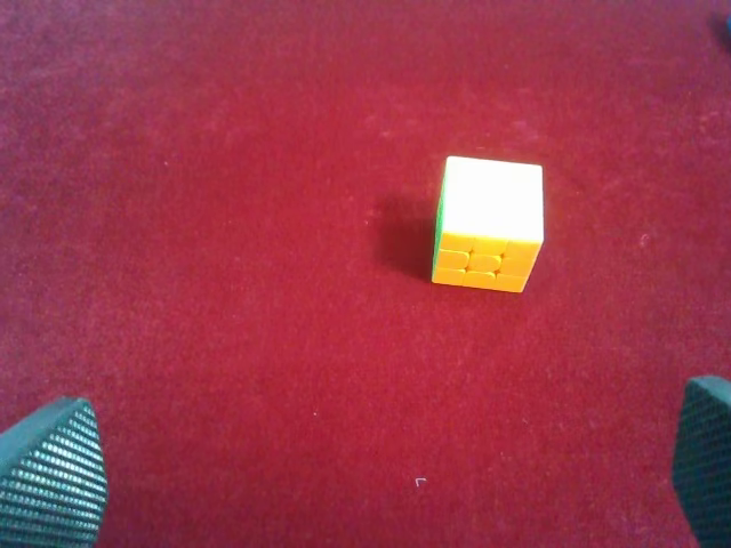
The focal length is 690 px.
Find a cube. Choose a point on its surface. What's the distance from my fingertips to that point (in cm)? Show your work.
Where the fingertips would meet: pixel (390, 437), depth ~ 12.0 cm
Cube: pixel (488, 240), depth ~ 38.4 cm
Forward = object depth - fingertip depth = 38.4 - 12.0 = 26.4 cm
Right of the fingertips ~ 6.2 cm
Down from the fingertips ~ -4.7 cm
Distance = sqrt(forward**2 + right**2 + down**2) = sqrt(26.4**2 + 6.2**2 + (-4.7)**2) = 27.5 cm
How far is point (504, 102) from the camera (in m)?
0.52
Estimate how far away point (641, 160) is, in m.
0.49
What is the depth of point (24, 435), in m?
0.10
